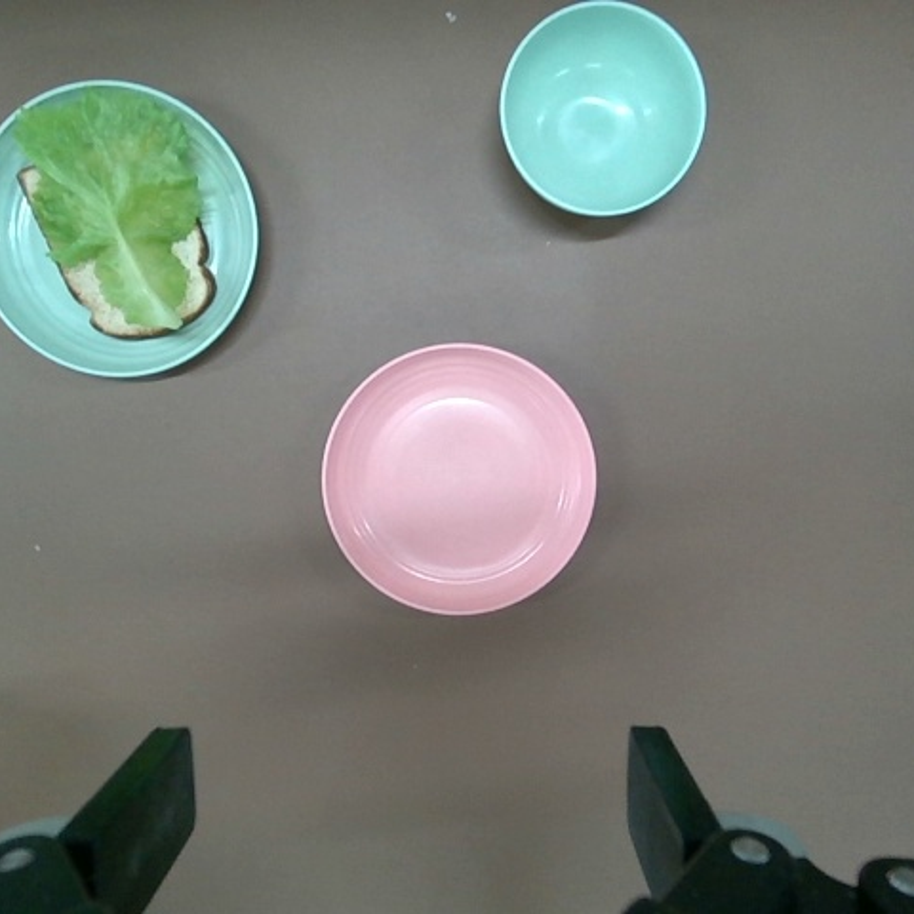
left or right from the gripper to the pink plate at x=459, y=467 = right
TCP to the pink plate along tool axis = 39 cm
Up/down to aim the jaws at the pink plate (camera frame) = up
